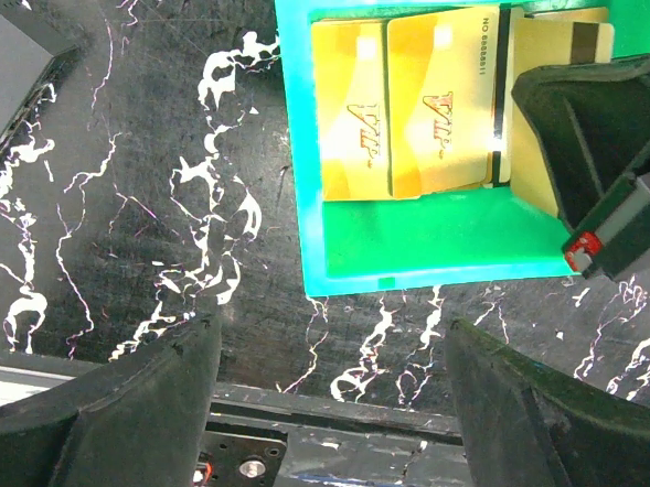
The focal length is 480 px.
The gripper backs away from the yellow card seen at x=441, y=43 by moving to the left.
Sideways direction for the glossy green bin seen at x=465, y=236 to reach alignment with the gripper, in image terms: left.
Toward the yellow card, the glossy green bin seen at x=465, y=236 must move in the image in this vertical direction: up.
